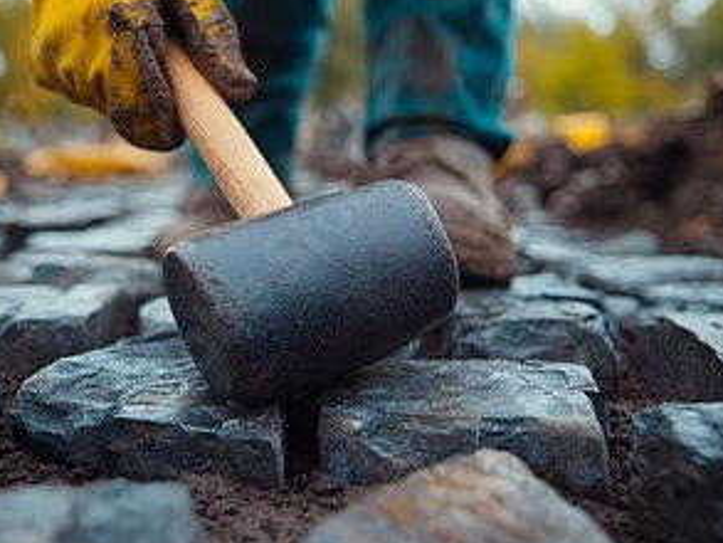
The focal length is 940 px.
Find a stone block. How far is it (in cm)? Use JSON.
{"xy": [465, 420], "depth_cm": 37.8}
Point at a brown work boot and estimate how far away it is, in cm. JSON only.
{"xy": [457, 198], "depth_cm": 60.3}
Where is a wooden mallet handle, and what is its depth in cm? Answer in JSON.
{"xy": [223, 139], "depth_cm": 46.9}
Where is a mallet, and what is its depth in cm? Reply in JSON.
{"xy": [297, 267], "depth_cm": 38.6}
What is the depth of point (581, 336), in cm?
49.9
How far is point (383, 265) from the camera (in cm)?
40.0
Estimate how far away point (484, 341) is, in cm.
50.3
